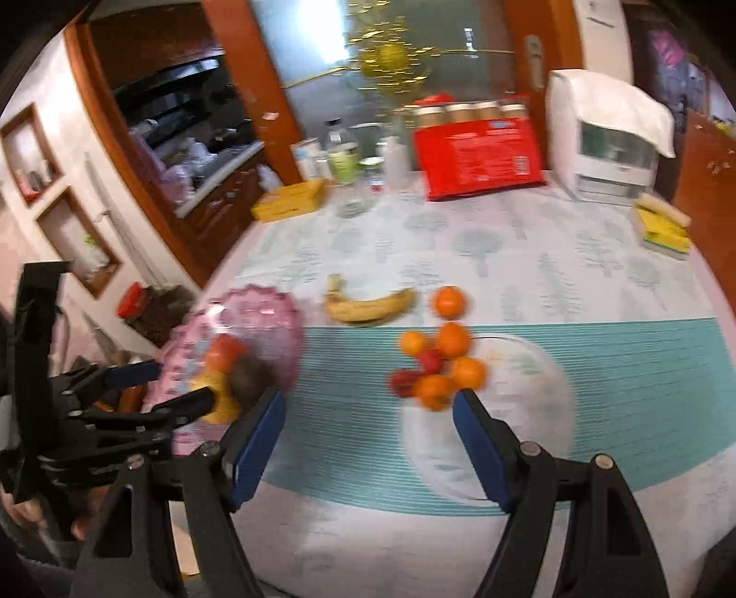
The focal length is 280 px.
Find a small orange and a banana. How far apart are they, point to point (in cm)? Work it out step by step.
Small orange: pixel (453, 337), depth: about 30.6 cm
Banana: pixel (341, 308), depth: about 38.5 cm
Offset across the image: about 13.8 cm
Depth offset = 38.5 - 30.6 = 7.9 cm
Straight-line distance = sqrt(offset across the image^2 + depth offset^2) = sqrt(13.8^2 + 7.9^2) = 15.9 cm
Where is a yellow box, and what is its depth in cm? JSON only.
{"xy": [302, 198], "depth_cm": 63.4}
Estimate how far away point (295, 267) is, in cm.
52.3
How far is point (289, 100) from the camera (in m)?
0.585
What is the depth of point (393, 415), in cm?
30.2
